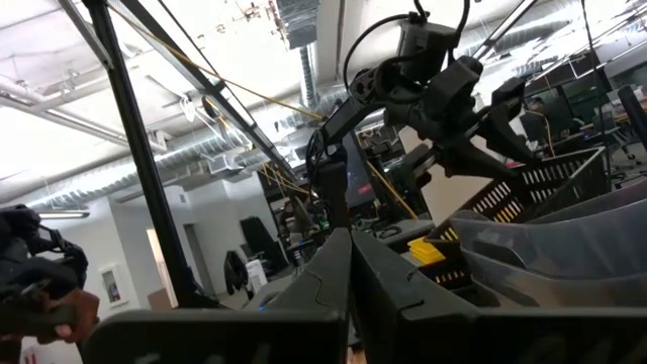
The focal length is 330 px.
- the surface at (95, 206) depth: 453cm
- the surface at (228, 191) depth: 493cm
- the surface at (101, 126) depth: 331cm
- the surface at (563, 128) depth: 359cm
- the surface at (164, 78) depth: 293cm
